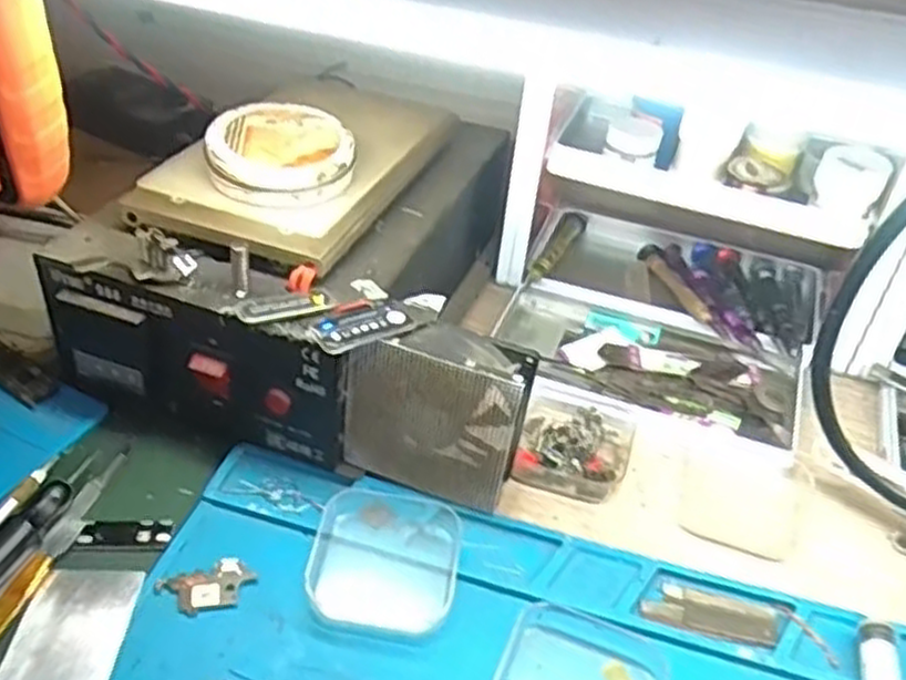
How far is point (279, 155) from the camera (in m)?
0.42
